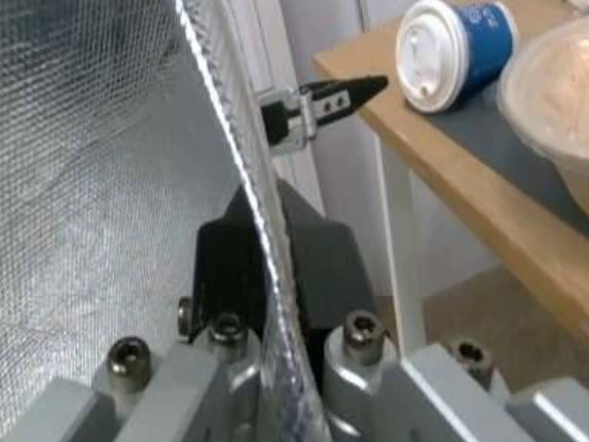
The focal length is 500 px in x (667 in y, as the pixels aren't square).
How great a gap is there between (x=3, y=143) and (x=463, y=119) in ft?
1.50

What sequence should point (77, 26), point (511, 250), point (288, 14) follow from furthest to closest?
point (288, 14), point (511, 250), point (77, 26)

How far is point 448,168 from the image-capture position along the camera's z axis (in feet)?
1.51

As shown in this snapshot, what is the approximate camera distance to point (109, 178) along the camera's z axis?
16.5 centimetres

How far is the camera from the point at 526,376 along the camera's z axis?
4.069 feet

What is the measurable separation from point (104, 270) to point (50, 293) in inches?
0.77

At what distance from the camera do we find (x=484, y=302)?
1.45 meters

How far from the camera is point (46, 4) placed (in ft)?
0.44

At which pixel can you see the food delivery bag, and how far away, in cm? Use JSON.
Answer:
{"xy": [37, 158], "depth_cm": 15.5}

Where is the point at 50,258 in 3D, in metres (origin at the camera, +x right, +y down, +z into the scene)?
(-0.086, 0.010, 0.165)

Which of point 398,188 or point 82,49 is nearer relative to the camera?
point 82,49

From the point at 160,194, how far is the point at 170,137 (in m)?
0.02

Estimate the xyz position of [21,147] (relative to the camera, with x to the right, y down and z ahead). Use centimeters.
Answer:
(-8.9, -1.8, 15.1)

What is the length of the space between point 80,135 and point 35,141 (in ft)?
0.05

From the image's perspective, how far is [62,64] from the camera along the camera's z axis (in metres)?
0.14

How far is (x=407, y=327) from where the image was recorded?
1.02 m

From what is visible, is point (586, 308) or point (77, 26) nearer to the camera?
point (77, 26)

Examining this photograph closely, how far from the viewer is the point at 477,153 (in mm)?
465
